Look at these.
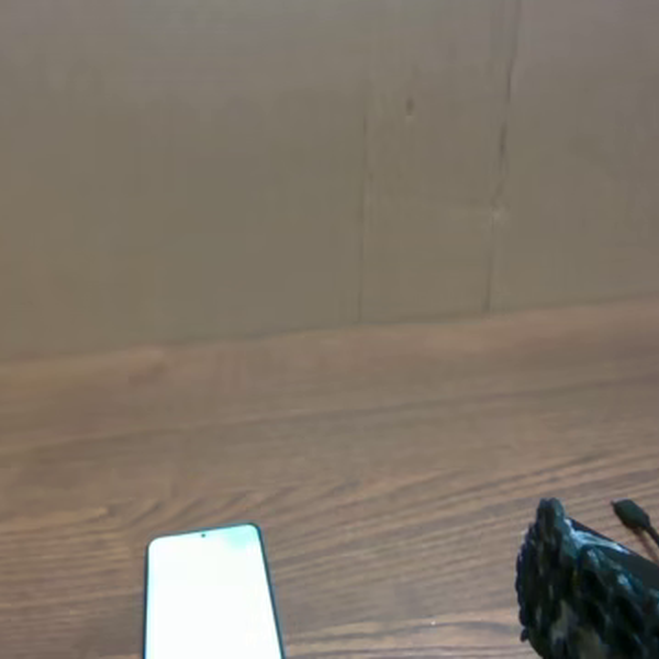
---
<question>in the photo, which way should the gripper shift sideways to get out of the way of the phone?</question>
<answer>Right.</answer>
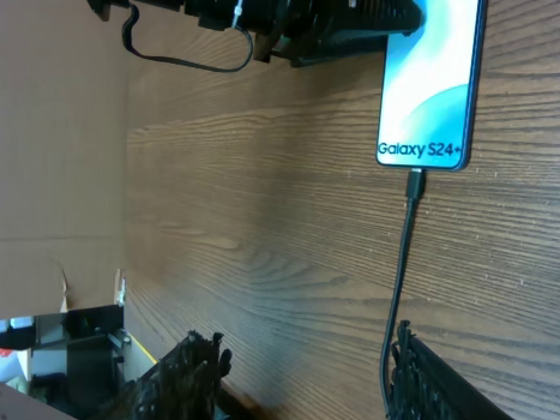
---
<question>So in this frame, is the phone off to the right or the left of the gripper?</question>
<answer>Right.</answer>
